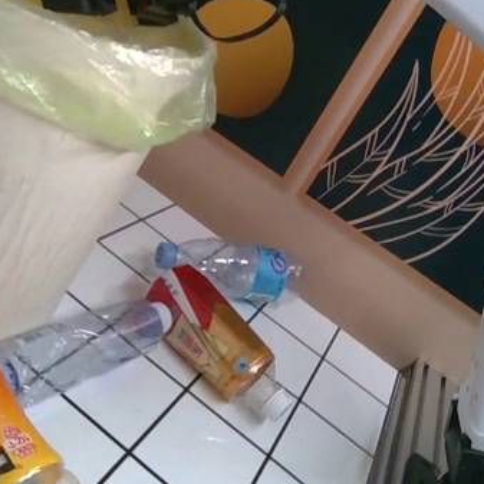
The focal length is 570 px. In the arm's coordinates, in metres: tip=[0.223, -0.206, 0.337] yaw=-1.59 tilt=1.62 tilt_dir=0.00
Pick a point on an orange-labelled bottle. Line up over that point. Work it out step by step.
Orange-labelled bottle: pixel (5, 428)
Spot straight below the gripper: below the image
Gap right in the image ≈ -0.048 m
Gap up in the image ≈ 0.198 m
Image right, in the arm's axes = (cos(yaw), sin(yaw)) = (cos(-1.59), sin(-1.59)) = (-0.019, -1.000)
Image up, in the arm's axes = (-sin(yaw), cos(yaw)) = (1.000, -0.019)
Move = gap right × image right + gap up × image up = -0.048 × (-0.019, -1.000) + 0.198 × (1.000, -0.019) = (0.199, 0.044) m
Goal = tip + move = (0.223, -0.206) + (0.199, 0.044) = (0.422, -0.162) m
Length of the move = √(0.199² + 0.044²) = 0.204 m
Lined up before the move (within 0.02 m)? 0.204 ≥ 0.02, so no
